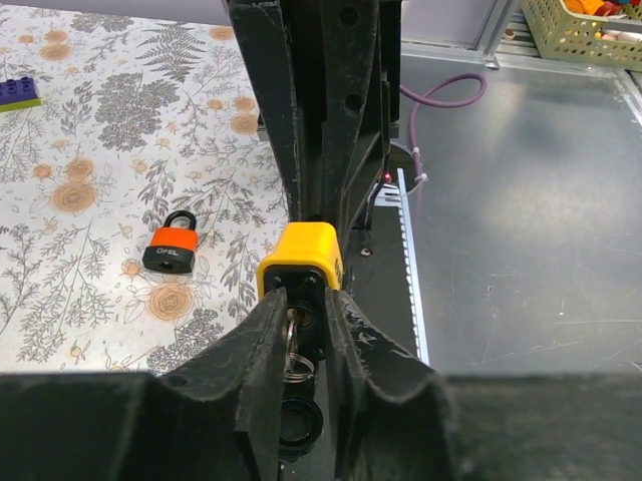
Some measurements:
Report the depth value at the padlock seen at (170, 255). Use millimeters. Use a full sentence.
The distance between the lens and the padlock seen at (170, 255) is 404mm.
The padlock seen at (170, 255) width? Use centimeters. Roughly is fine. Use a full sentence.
The padlock seen at (170, 255) is approximately 4cm in width.
